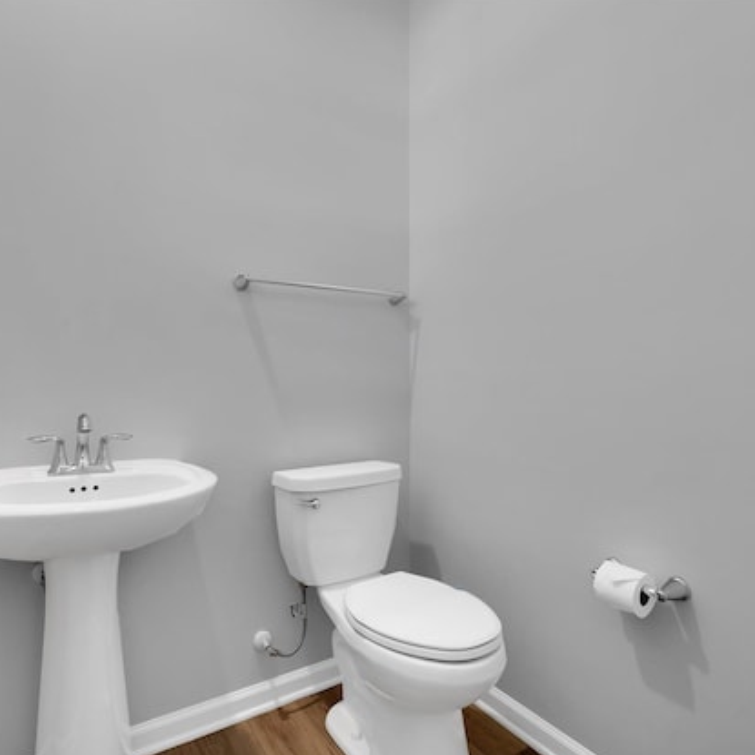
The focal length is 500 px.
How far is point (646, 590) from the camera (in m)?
1.101
